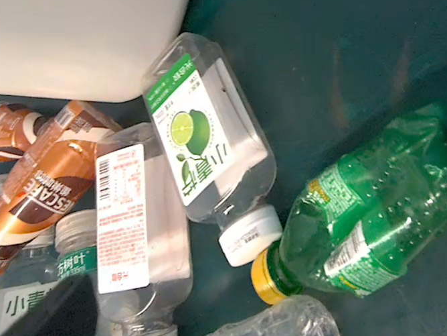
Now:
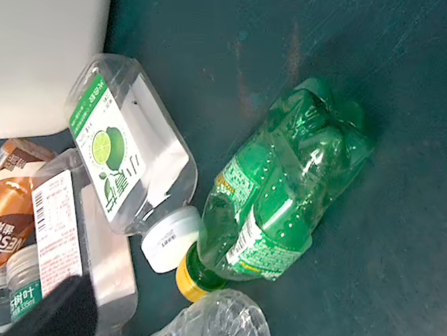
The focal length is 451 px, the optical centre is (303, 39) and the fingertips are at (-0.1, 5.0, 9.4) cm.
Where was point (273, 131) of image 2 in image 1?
[397, 152]
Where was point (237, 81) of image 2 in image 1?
[332, 87]
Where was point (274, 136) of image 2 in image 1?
[397, 157]
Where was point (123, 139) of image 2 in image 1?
[209, 125]
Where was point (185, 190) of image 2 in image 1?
[261, 186]
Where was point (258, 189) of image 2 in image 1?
[363, 206]
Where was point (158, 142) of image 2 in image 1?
[243, 134]
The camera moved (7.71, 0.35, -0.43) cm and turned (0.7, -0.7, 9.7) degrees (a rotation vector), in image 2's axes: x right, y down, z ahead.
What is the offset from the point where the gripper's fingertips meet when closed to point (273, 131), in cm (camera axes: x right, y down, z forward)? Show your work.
Same point in image 1: (397, 152)
Lens distortion: small
Corrected for the turn = (397, 152) rotated by (-0.7, 0.7, -9.7) degrees = (421, 140)
Shift in x = 421 - 273 = 148 px
Pixels from centre = 421 - 303 = 118 px
Depth = (focal length * move right - pixels from centre * move ahead) / shift = (451 * 7.71 - 118 * (-0.43)) / 148 = (3477.21 - (-50.74)) / 148 = 3527.95 / 148 = 23.8 cm
Right of the camera ~ -1.6 cm
Down from the camera ~ 4.6 cm
From the fingertips = (right, down, depth) - fingertips = (-1.6, 4.6, 23.8) - (-0.1, 5.0, 9.4) = (-1.5, -0.4, 14.4) cm
If I closed now, would that point be between the fingertips? no
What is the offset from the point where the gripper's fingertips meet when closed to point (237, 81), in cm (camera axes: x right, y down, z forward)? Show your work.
Same point in image 1: (332, 87)
Lens distortion: small
Corrected for the turn = (332, 87) rotated by (-0.7, 0.7, -9.7) degrees = (346, 87)
Shift in x = 346 - 237 = 109 px
Pixels from centre = 346 - 303 = 43 px
Depth = (focal length * move right - pixels from centre * move ahead) / shift = (451 * 7.71 - 43 * (-0.43)) / 109 = (3477.21 - (-18.49)) / 109 = 3495.7 / 109 = 32.1 cm
Right of the camera ~ -4.7 cm
Down from the camera ~ 2.8 cm
From the fingertips = (right, down, depth) - fingertips = (-4.7, 2.8, 32.1) - (-0.1, 5.0, 9.4) = (-4.6, -2.2, 22.7) cm
If I closed now, would that point be between the fingertips? no
